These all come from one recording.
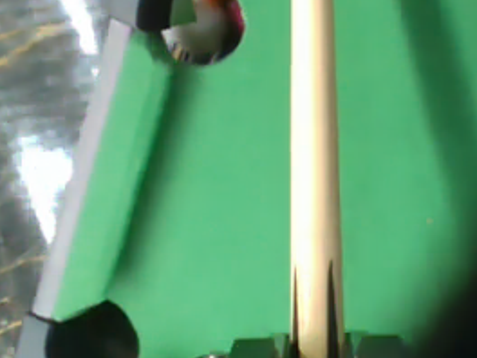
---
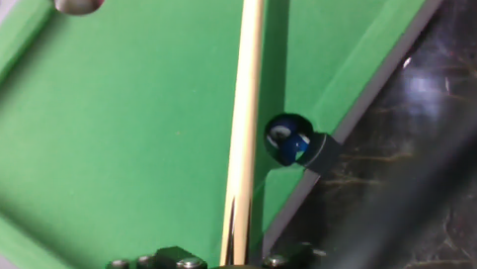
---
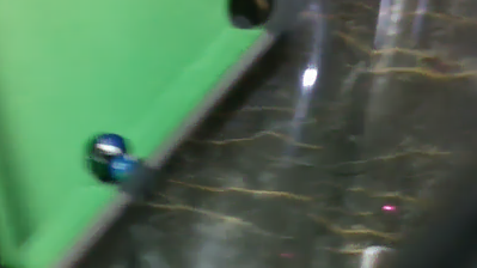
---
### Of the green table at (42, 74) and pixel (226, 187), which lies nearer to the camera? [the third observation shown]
The green table at (42, 74)

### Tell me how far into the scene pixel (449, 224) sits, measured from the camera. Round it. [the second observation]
0.34 meters

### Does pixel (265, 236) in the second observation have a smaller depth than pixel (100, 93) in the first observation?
Yes

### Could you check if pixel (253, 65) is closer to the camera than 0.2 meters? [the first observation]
No

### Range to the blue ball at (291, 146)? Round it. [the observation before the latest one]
0.31 meters

